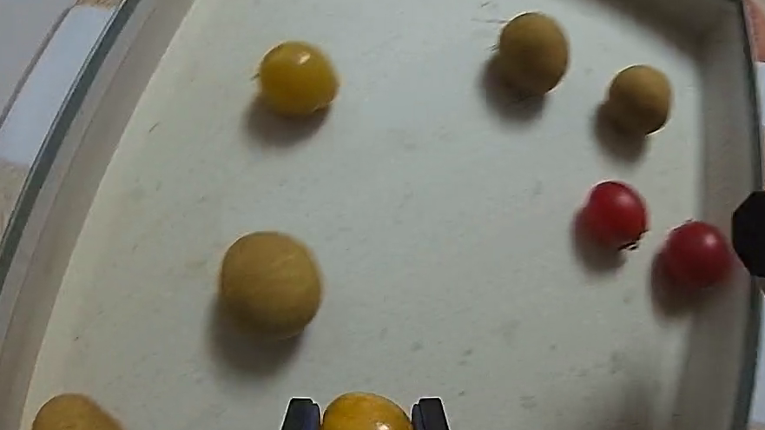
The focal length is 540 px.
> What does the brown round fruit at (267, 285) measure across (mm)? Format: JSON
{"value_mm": 25}
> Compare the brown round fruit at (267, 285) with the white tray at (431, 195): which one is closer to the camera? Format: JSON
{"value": "brown round fruit"}
